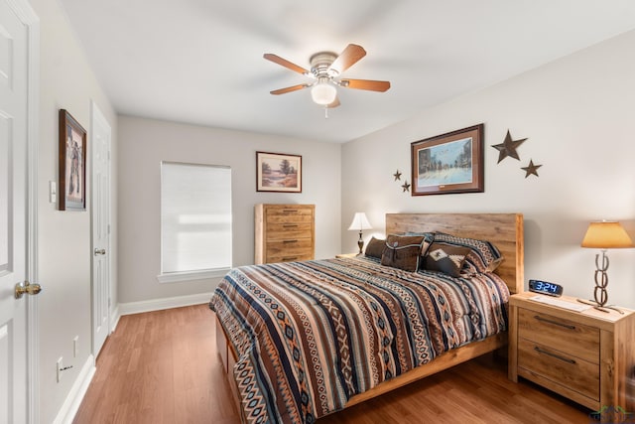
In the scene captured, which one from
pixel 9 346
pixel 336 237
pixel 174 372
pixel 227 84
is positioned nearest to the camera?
pixel 9 346

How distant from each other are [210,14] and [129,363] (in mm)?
2764

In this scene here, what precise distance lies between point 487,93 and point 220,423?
11.6ft

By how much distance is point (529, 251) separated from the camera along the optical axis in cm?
259

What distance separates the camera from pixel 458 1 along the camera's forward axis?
1.71 m

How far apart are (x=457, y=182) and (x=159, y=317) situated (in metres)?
3.85

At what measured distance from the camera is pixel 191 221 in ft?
13.2

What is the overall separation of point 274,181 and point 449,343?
3.31 m

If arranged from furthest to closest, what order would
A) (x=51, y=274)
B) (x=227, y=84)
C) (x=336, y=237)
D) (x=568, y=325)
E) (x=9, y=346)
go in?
(x=336, y=237) → (x=227, y=84) → (x=568, y=325) → (x=51, y=274) → (x=9, y=346)

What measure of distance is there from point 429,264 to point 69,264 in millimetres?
2781

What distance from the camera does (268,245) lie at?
4.05m

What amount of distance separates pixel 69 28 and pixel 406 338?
118 inches

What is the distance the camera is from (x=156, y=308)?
149 inches

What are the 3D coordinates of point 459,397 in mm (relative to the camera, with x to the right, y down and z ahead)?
(992, 1293, 2020)

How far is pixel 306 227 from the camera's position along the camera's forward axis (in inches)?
171

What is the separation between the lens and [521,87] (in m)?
2.61

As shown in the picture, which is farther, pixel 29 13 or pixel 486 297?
pixel 486 297

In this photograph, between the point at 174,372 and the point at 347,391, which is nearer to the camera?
the point at 347,391

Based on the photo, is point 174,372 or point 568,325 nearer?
point 568,325

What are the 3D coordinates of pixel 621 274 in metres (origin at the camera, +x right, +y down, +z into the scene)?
(2.17, 0.45, 2.07)

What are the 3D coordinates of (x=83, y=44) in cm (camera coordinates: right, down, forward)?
(-170, -122, 211)

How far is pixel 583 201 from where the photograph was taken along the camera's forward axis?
7.34 ft

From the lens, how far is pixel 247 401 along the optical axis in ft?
4.66
